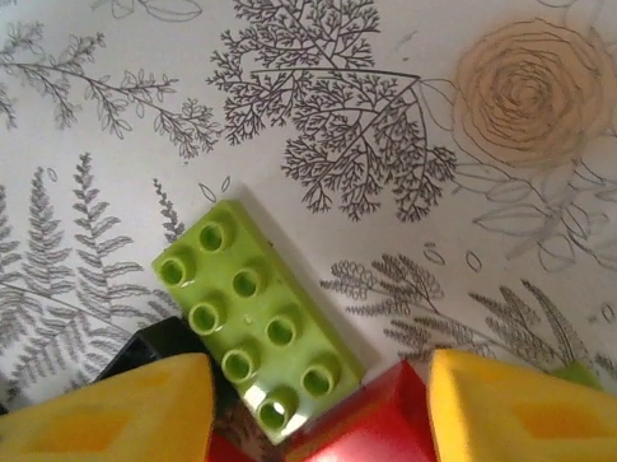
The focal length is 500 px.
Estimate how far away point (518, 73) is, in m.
0.13
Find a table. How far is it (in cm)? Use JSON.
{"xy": [452, 22], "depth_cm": 13.6}
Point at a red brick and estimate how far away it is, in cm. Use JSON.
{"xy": [350, 455], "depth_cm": 11.0}
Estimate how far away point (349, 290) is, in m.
0.14
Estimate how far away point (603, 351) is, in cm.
12.4
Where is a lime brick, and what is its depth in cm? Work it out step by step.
Pixel: (255, 321)
Edges: (187, 232), (323, 411)
Size in pixels = √((323 − 187)² + (411 − 232)²) = 225 px
Real size ≈ 6.2 cm
Depth = focal length × real size ÷ size in pixels = 500 × 6.2 ÷ 225 = 13.8 cm
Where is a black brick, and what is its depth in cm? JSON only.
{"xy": [159, 346], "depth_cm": 13.3}
